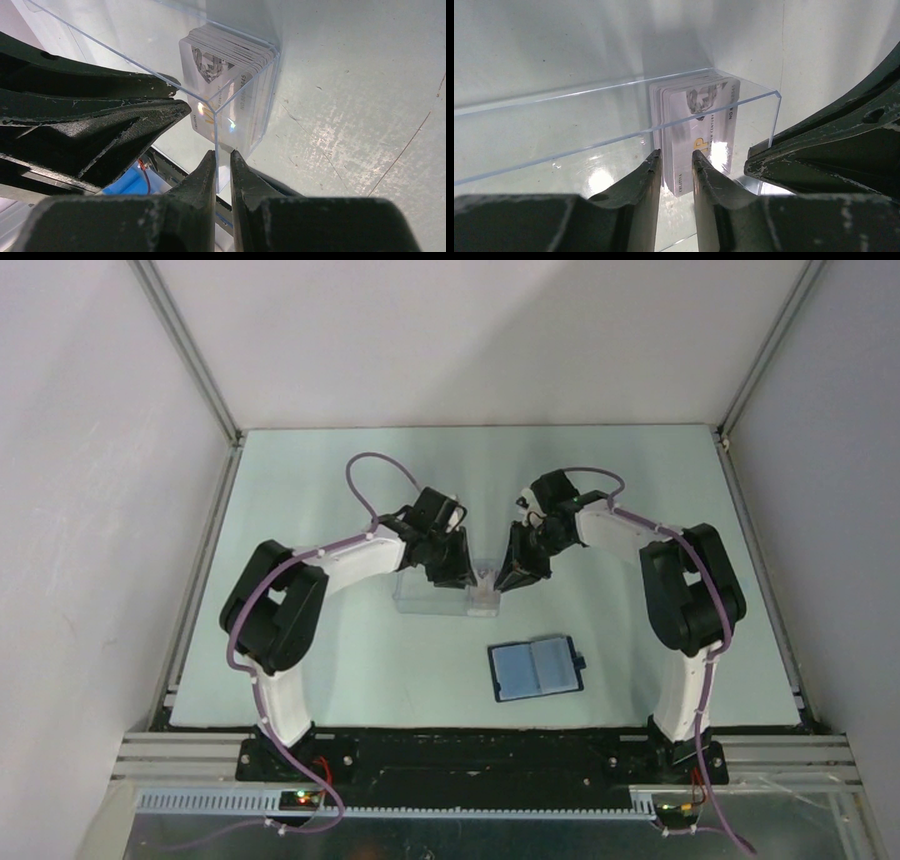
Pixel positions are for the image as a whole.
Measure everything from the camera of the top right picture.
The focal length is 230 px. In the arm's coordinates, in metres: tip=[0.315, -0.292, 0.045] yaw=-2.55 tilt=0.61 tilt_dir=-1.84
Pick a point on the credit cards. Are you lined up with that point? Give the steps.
Credit cards: pixel (701, 120)
Where the gripper would land, going straight down: (673, 153)
Error right in the image: about 0.021 m
Error up in the image: about 0.020 m
Image right, in the arm's axes = (cos(yaw), sin(yaw)) = (cos(-2.55), sin(-2.55)) = (-0.830, -0.558)
Image up, in the arm's axes = (-sin(yaw), cos(yaw)) = (0.558, -0.830)
Move = error right * image right + error up * image up = 0.021 * (-0.830, -0.558) + 0.020 * (0.558, -0.830) = (-0.006, -0.028) m
Goal = tip + move = (0.315, -0.292) + (-0.006, -0.028) = (0.309, -0.320) m
Distance to move = sqrt((-0.006)^2 + (-0.028)^2) = 0.029 m
Lined up (within 0.02 m)? 0.029 >= 0.02, so no
